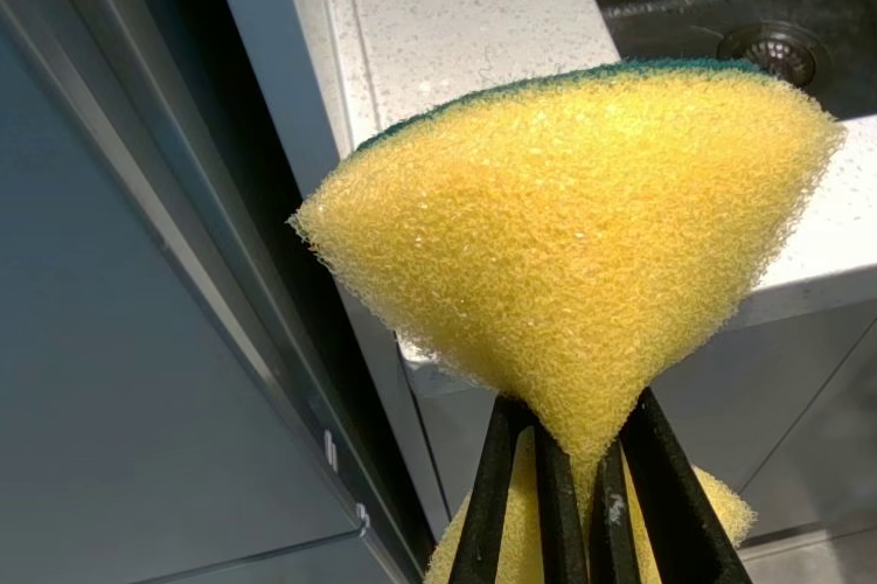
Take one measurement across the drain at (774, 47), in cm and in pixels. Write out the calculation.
Real size ≈ 11.0 cm
Edges: (730, 31), (827, 68)
Size in pixels = sqrt((827 - 730)^2 + (68 - 31)^2) = 104 px
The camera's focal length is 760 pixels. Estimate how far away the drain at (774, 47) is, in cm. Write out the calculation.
Distance from the camera = focal length * real size / size in pixels = 760 * 11.0 / 104 = 80.4 cm
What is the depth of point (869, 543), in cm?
112.3
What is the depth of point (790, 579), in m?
1.103
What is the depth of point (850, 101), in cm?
75.5
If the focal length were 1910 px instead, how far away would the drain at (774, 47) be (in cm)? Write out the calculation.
Distance from the camera = focal length * real size / size in pixels = 1910 * 11.0 / 104 = 202.0 cm
